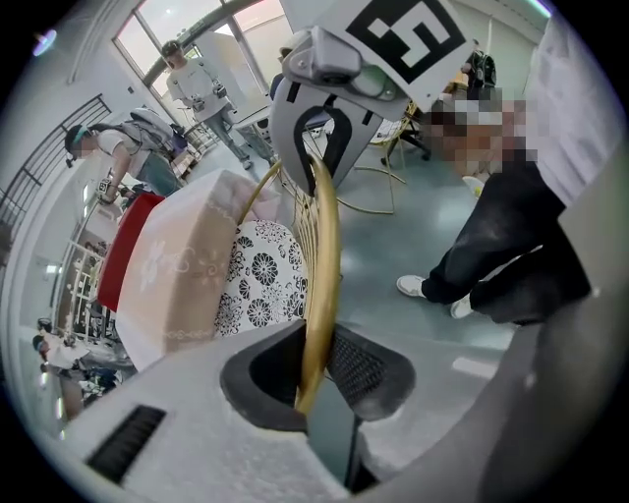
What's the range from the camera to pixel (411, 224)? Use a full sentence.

In camera coordinates, pixel (411, 224) has a depth of 86.1cm.

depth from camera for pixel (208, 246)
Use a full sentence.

Measured from the camera, pixel (208, 246) is 33.0cm away.

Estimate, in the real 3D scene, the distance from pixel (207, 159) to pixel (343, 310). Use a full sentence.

Taking depth into account, pixel (207, 159) and pixel (343, 310) are 391.5cm apart.

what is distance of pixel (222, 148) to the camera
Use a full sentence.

In camera coordinates, pixel (222, 148) has a depth of 258.7cm.

